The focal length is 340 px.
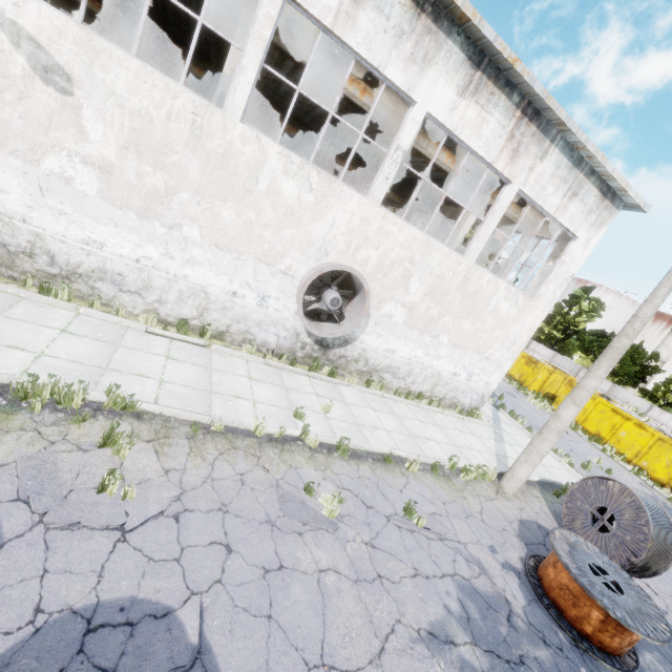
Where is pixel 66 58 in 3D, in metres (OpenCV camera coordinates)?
(-5.15, -5.31, 6.43)

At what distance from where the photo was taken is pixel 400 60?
322 inches

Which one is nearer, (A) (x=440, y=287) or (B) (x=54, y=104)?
(B) (x=54, y=104)

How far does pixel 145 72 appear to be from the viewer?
6.86 metres

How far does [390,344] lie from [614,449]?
1915 cm

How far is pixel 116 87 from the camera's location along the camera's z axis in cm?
681

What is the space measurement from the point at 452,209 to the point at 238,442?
19.1m

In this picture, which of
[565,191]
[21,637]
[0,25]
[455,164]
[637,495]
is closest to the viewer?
[21,637]

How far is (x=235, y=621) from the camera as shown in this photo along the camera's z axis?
376 cm

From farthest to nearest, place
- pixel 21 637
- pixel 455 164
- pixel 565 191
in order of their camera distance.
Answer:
pixel 455 164 > pixel 565 191 > pixel 21 637

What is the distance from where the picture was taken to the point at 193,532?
14.5 feet

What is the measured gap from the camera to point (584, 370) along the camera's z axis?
30.8m

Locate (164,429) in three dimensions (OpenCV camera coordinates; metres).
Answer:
(-2.95, 1.61, 5.77)

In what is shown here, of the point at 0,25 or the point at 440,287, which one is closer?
the point at 0,25

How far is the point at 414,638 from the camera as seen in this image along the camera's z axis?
4.53m

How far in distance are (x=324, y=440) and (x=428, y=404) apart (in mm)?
6731

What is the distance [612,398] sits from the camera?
28547 mm

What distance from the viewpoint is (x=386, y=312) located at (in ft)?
36.6

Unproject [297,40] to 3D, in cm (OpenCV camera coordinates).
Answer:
(-111, -853, 970)

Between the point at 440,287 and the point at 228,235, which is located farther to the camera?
the point at 440,287

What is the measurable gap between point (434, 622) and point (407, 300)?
834 centimetres

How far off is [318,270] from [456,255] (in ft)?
16.1

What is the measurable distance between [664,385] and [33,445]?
4827cm
